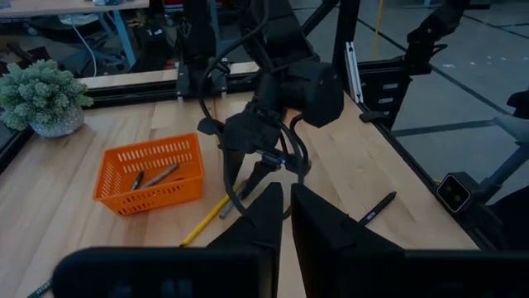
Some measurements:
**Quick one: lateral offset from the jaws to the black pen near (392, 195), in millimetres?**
Probably 191 millimetres to the right.

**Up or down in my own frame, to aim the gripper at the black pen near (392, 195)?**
It's down in the gripper's frame.

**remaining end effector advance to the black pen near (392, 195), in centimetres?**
28.2 centimetres along the approach axis.

